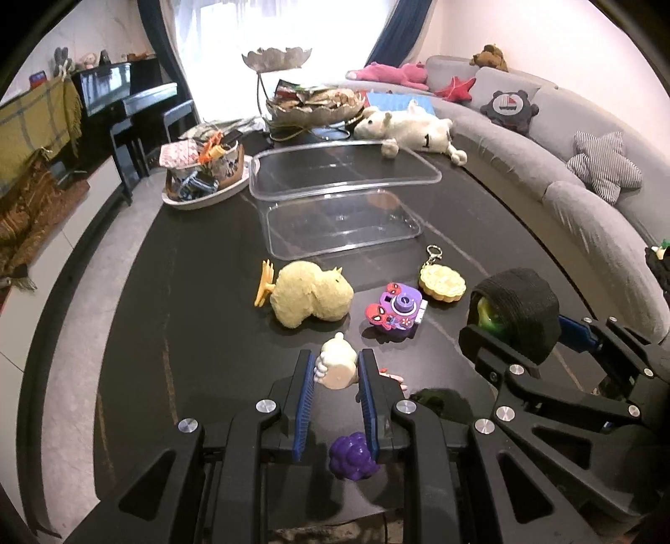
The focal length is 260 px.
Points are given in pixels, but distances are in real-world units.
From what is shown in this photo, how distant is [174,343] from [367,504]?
0.248 meters

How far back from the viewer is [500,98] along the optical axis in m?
1.069

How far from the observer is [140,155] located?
1449 millimetres

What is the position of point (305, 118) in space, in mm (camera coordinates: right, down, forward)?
(-76, -437, 546)

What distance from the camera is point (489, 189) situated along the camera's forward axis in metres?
1.039

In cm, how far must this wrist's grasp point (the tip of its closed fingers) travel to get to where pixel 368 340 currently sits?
12.4

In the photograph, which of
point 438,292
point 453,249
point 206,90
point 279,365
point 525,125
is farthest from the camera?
point 206,90

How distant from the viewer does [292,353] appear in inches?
9.47

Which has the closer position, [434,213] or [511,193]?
[434,213]

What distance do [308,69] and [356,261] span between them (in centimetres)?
275.8

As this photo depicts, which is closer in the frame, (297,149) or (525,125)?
(297,149)

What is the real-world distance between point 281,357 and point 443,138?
26.31 inches

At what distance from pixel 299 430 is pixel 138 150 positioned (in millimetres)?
2388

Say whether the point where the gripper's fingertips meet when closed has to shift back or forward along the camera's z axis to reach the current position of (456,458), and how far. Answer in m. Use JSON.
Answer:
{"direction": "back", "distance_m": 0.072}

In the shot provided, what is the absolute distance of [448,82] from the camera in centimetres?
156.9

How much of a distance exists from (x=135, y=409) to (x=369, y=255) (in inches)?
13.12

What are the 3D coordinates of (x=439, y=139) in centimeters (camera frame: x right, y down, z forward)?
(27.5, -40.4, 56.3)

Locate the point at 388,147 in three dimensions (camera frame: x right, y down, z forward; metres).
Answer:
(0.086, -0.233, 0.368)

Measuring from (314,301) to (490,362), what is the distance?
16.9cm

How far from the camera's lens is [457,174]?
51.8 centimetres

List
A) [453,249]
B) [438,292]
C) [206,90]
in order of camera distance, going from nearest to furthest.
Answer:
[438,292]
[453,249]
[206,90]

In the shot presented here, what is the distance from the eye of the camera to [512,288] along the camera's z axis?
0.112m

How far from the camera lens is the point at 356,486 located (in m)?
0.163

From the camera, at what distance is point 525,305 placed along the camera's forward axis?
0.103 m

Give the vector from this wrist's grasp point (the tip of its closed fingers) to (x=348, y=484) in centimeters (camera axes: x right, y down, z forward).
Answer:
(1.1, 12.0, 3.3)

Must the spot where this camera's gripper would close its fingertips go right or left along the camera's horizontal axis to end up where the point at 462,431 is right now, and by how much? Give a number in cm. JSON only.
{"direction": "right", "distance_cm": 3.9}

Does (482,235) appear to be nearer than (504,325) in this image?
No
